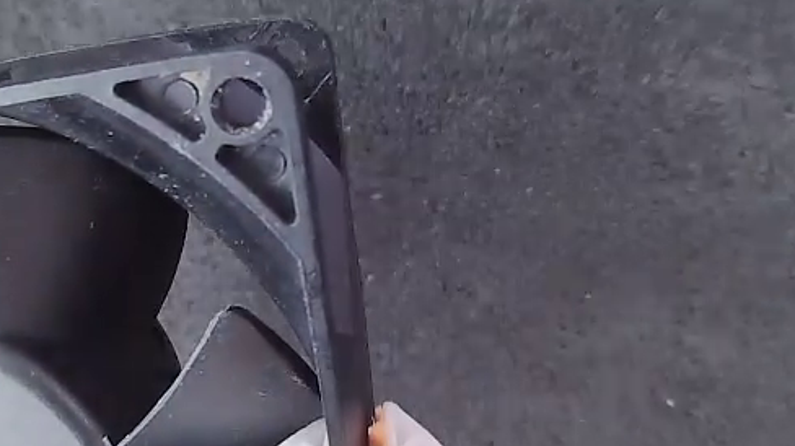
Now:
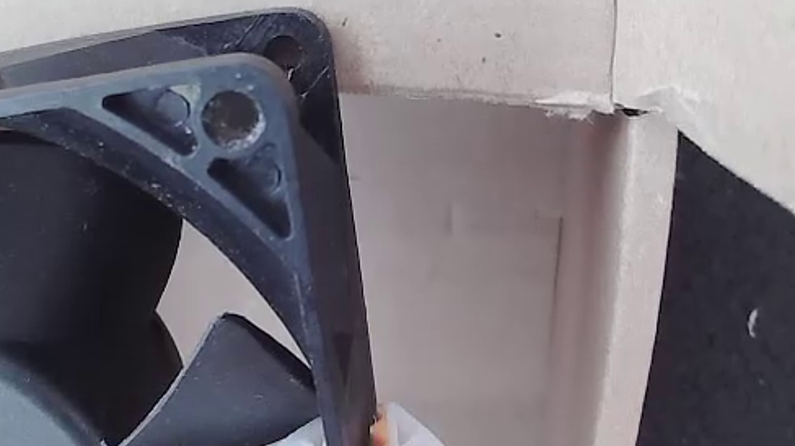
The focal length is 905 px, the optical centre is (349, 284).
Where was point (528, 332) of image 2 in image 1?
out of view
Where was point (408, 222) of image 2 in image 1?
out of view
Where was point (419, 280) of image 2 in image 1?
out of view
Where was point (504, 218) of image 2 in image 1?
out of view
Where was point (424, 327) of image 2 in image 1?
out of view
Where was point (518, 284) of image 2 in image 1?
out of view
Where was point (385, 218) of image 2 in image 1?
out of view
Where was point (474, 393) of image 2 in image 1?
out of view
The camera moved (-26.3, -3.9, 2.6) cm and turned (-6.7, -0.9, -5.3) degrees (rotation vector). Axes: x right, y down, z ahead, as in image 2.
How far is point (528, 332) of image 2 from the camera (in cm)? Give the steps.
Same point in image 1: out of view, so can't triangulate
Depth ~ 20.4 cm
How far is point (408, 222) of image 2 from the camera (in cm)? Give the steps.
Same point in image 1: out of view, so can't triangulate
Depth ~ 20.0 cm
